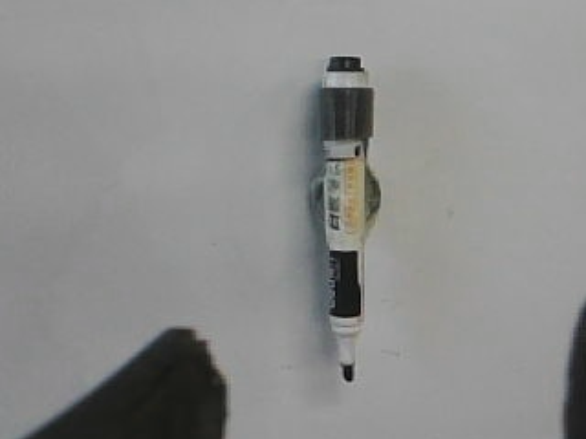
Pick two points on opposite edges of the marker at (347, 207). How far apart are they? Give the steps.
Physical size ≈ 13.6 cm
Edge pixels: (347, 57), (347, 379)
Size in the image = 379 - 57 = 322 px
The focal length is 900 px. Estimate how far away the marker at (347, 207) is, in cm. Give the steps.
Depth = focal length × physical size / size in the image = 900 × 13.6 / 322 = 38.0 cm
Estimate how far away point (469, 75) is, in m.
0.388
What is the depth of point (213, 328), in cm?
40.0
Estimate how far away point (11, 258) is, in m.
0.388
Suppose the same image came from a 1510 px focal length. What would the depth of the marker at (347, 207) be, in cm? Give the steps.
Depth = focal length × physical size / size in the image = 1510 × 13.6 / 322 = 63.8 cm
